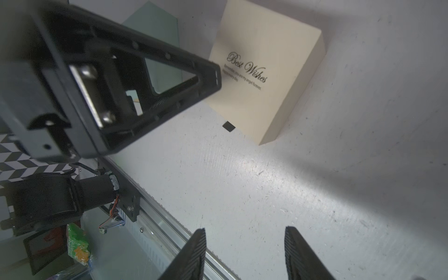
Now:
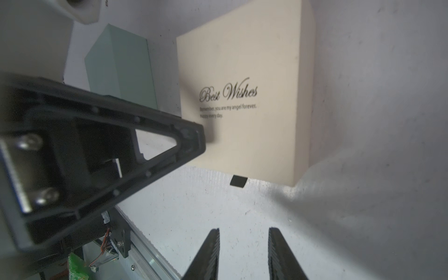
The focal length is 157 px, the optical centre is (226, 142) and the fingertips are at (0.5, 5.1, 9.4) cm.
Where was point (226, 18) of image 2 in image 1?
[267, 13]
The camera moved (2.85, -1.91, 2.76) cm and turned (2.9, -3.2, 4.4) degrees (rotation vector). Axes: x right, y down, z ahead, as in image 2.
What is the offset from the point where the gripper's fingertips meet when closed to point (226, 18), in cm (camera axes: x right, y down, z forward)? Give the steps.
Match in image 1: (267, 13)
Lens distortion: small
With the camera's turn undone = (267, 13) rotated by (-2.9, 3.2, -4.4) degrees = (265, 21)
Shift in x = 265 - 226 = 39 px
Pixels from centre = 265 - 226 = 39 px
Depth = (focal length * move right - pixels from centre * move ahead) / shift = (157 * 2.85 - 39 * 2.76) / 39 = (447.45 - 107.64) / 39 = 339.81 / 39 = 8.7 cm
Right of the camera: about 0.0 cm
Down from the camera: about -6.4 cm
From the fingertips = (right, down, depth) - fingertips = (0.0, -6.4, 8.7) - (0.5, 5.1, 9.4) = (-0.5, -11.5, -0.7) cm
Would the fingertips close on that exact spot? no
